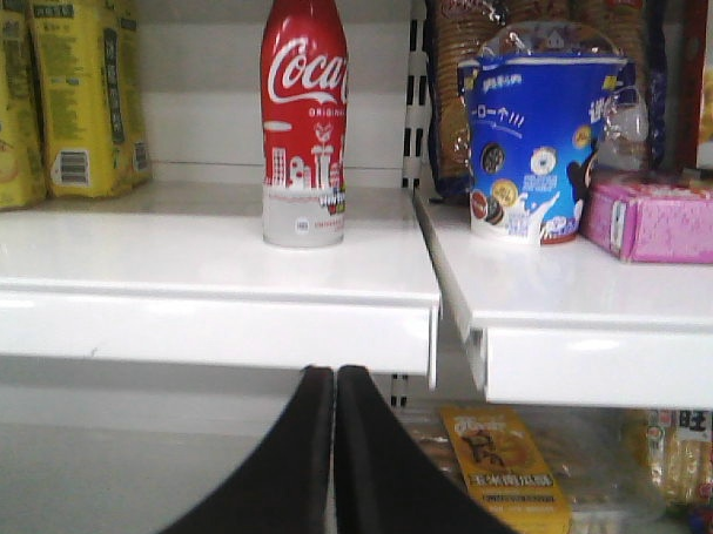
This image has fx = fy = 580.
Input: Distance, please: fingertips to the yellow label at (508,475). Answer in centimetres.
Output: approx. 39.7 centimetres
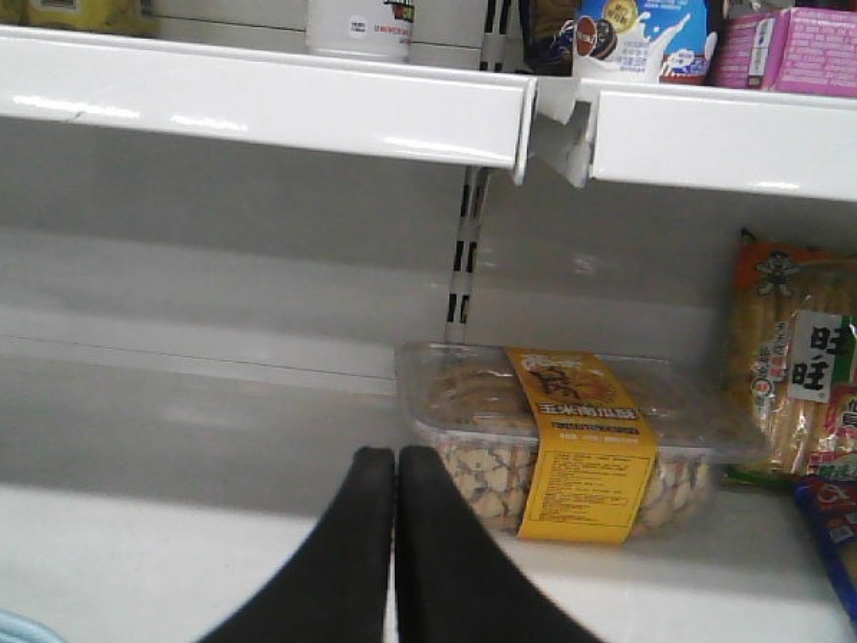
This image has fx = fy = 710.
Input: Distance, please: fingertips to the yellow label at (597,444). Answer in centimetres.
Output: approx. 34.3 centimetres
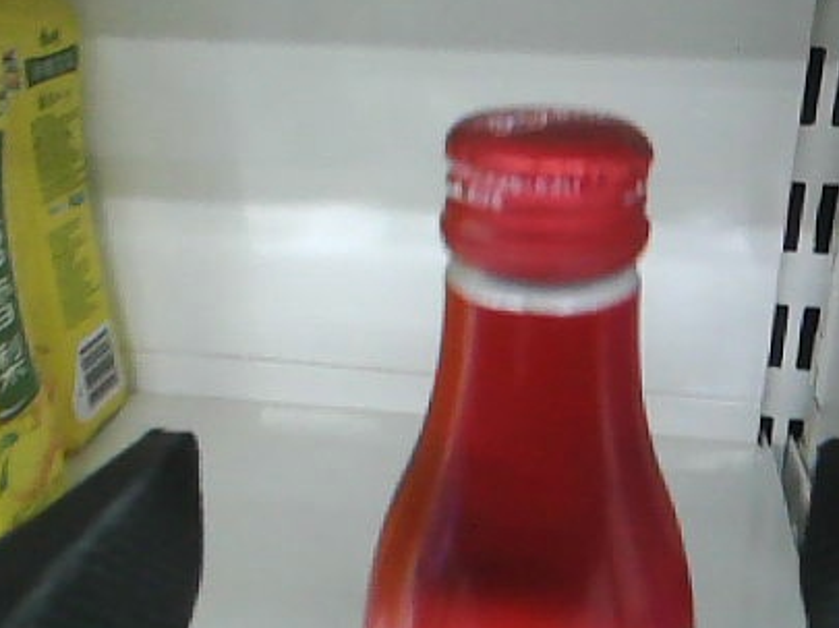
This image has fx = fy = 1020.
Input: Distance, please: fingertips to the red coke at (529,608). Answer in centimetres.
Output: approx. 2.1 centimetres
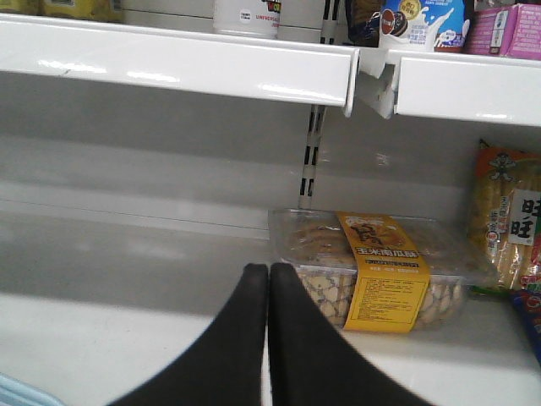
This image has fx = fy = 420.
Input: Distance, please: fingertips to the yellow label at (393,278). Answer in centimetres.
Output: approx. 32.8 centimetres
